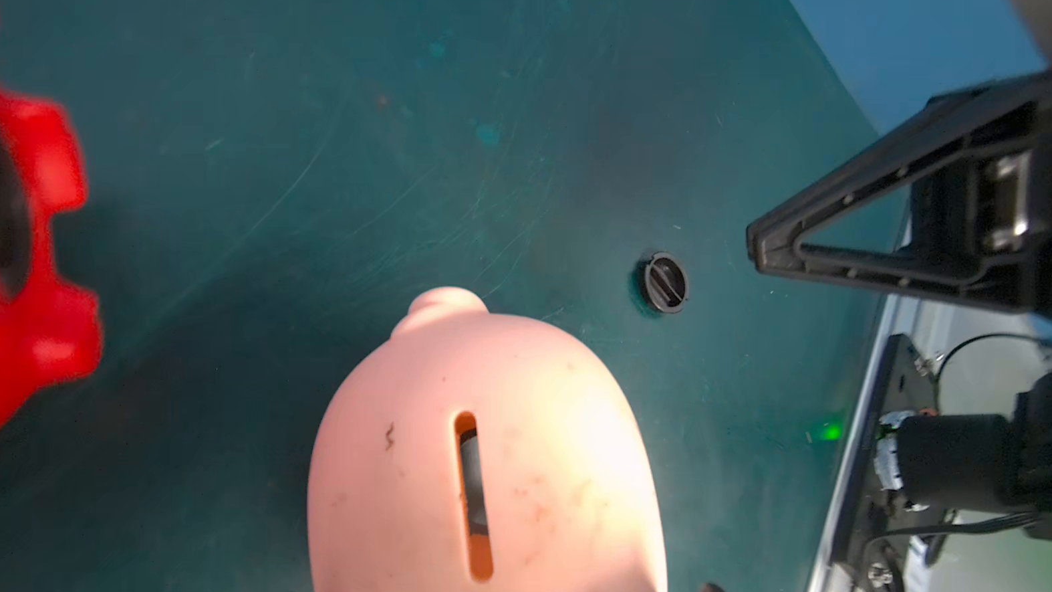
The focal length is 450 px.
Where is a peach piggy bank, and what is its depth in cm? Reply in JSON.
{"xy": [486, 531], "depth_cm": 9.4}
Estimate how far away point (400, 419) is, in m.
0.098
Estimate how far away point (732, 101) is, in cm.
31.6
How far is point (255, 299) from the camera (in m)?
0.171
